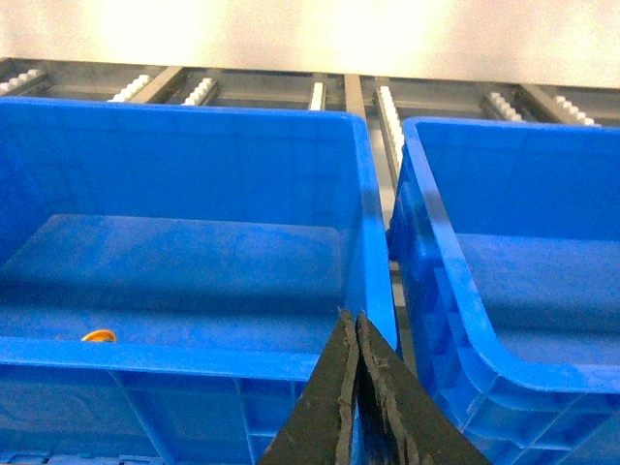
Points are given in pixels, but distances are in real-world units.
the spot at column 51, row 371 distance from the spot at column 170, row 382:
60 mm
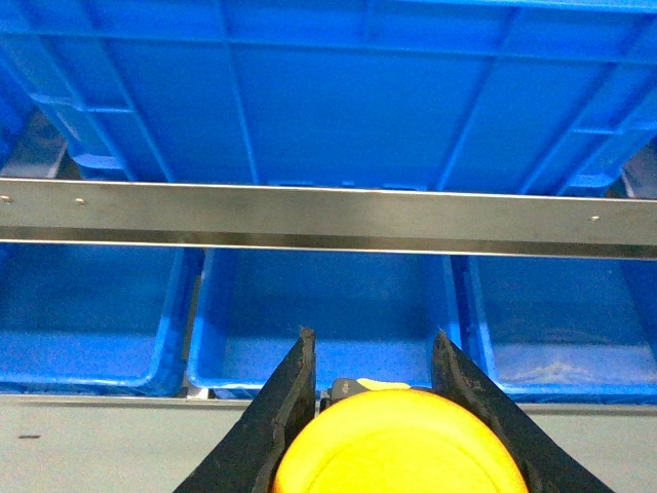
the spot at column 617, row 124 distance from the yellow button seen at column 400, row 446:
269 mm
